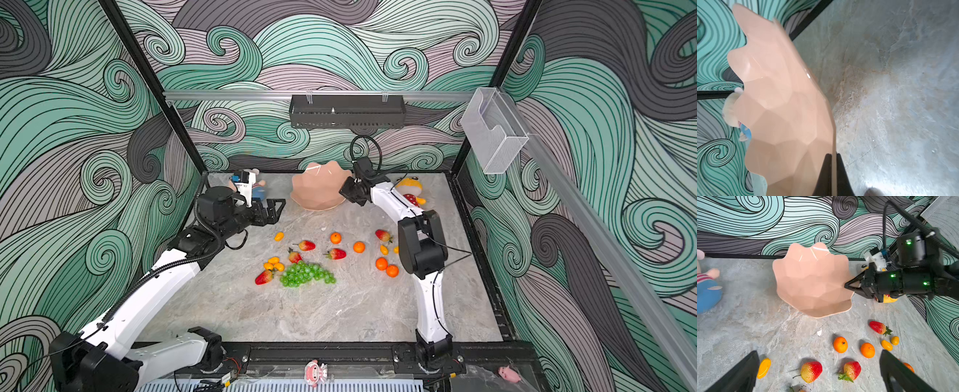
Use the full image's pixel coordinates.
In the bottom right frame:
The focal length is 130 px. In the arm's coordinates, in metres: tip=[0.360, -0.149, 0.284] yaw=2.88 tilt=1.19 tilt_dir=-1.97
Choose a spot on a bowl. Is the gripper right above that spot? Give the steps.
Bowl: pixel (811, 281)
Going straight down, the gripper lands at: (780, 385)
Offset right in the image: about 0.044 m
Offset up in the image: about 0.250 m
Image right, in the arm's axes = (cos(yaw), sin(yaw)) = (cos(2.88), sin(2.88)) = (-0.966, 0.259)
Image up, in the arm's axes = (-sin(yaw), cos(yaw)) = (-0.259, -0.966)
Move = offset right * image right + offset up * image up = 0.044 * (-0.966, 0.259) + 0.250 * (-0.259, -0.966) = (-0.107, -0.230) m
Target = tip + move = (0.360, -0.149) + (-0.107, -0.230) = (0.253, -0.379) m
Length of the move = sqrt((-0.107)^2 + (-0.230)^2) = 0.254 m
Lined up (within 0.02 m)? 0.254 >= 0.02, so no
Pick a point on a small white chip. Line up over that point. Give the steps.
Small white chip: pixel (819, 332)
Going straight down, the gripper lands at: (780, 385)
Offset right in the image: about 0.097 m
Offset up in the image: about 0.125 m
Image right, in the arm's axes = (cos(yaw), sin(yaw)) = (cos(2.88), sin(2.88)) = (-0.966, 0.259)
Image up, in the arm's axes = (-sin(yaw), cos(yaw)) = (-0.259, -0.966)
Move = offset right * image right + offset up * image up = 0.097 * (-0.966, 0.259) + 0.125 * (-0.259, -0.966) = (-0.126, -0.096) m
Target = tip + move = (0.360, -0.149) + (-0.126, -0.096) = (0.234, -0.245) m
Length of the move = sqrt((-0.126)^2 + (-0.096)^2) = 0.158 m
Lined up already (within 0.02 m)? 0.158 >= 0.02, so no
